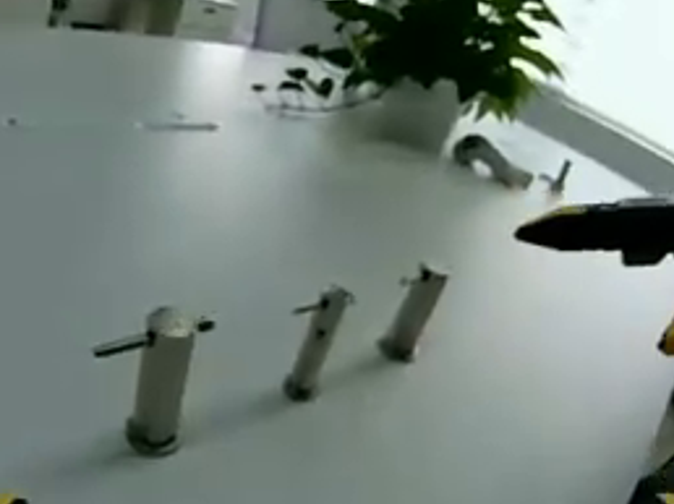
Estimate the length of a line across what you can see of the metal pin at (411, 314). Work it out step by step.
True size ≈ 6.1 cm
Opposite edges: (393, 356), (432, 267)
Size in pixels = √((432 − 393)² + (356 − 267)²) = 97 px
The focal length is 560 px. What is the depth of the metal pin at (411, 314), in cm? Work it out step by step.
Distance from the camera = focal length × true size ÷ size in pixels = 560 × 6.1 ÷ 97 = 35.2 cm
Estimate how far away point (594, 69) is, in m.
2.22
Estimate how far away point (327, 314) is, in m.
0.26
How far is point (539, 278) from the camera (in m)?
0.56
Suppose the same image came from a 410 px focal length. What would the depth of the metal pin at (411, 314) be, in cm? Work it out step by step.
Distance from the camera = focal length × true size ÷ size in pixels = 410 × 6.1 ÷ 97 = 25.8 cm
